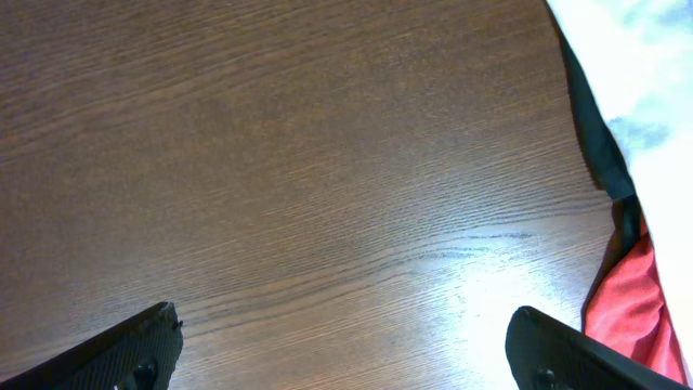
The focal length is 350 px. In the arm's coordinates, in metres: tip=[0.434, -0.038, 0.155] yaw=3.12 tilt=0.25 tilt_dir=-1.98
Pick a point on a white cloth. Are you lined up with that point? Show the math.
White cloth: pixel (629, 37)
Going straight down, the gripper lands at: (322, 196)
Error right in the image: about 0.196 m
Error up in the image: about 0.107 m
Image right, in the arm's axes = (cos(yaw), sin(yaw)) = (cos(3.12), sin(3.12)) = (-1.000, 0.022)
Image up, in the arm's axes = (-sin(yaw), cos(yaw)) = (-0.022, -1.000)
Move = error right * image right + error up * image up = 0.196 * (-1.000, 0.022) + 0.107 * (-0.022, -1.000) = (-0.198, -0.103) m
Target = tip + move = (0.434, -0.038) + (-0.198, -0.103) = (0.236, -0.141) m
Length of the move = sqrt((-0.198)^2 + (-0.103)^2) = 0.223 m
Lined up (within 0.02 m)? 0.223 >= 0.02, so no
